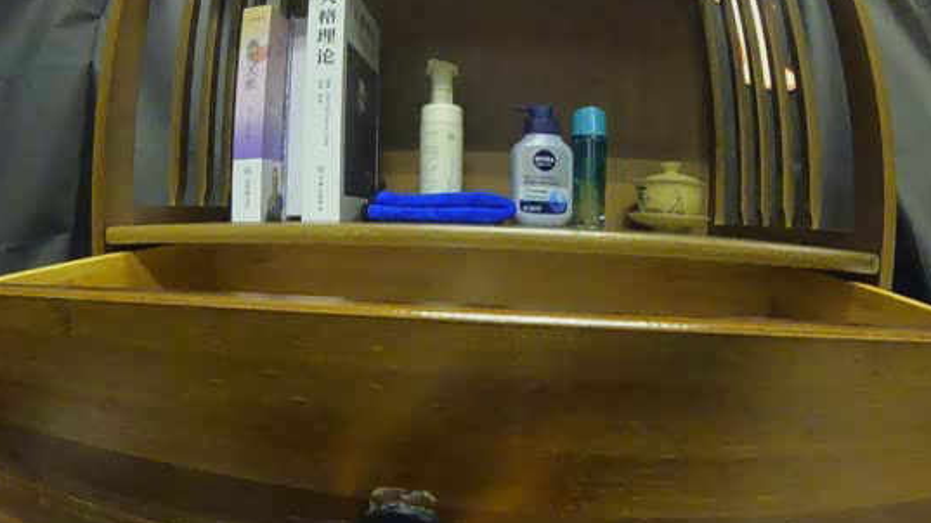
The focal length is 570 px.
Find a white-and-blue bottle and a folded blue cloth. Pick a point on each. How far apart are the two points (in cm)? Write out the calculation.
White-and-blue bottle: pixel (545, 170), depth ≈ 52.6 cm
Folded blue cloth: pixel (439, 203), depth ≈ 50.3 cm
Difference in the image plane ≈ 11.8 cm
Depth difference = 52.6 − 50.3 = 2.3 cm
Total distance = √(difference in the image plane² + depth difference²) = √(11.8² + 2.3²) = 12.0 cm
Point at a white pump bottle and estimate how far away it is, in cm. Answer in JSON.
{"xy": [442, 130], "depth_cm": 54.1}
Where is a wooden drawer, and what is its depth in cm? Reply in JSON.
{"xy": [489, 432], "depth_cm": 13.1}
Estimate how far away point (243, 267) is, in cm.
38.6
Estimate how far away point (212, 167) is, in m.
0.51
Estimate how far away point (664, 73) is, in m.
0.57
